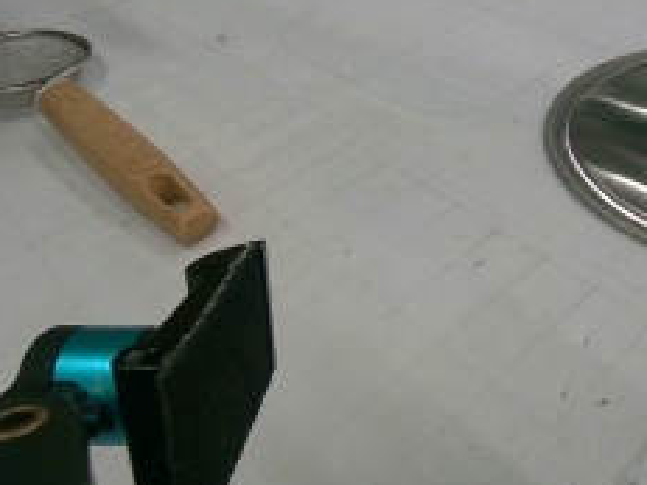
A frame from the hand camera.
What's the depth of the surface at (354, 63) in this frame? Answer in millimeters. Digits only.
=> 302
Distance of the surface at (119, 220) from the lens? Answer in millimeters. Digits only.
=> 240
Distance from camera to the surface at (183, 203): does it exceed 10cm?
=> Yep
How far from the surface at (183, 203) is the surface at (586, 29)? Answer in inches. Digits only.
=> 8.4
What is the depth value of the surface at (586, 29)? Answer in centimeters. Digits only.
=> 29.2
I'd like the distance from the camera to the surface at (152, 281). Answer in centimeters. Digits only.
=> 21.1
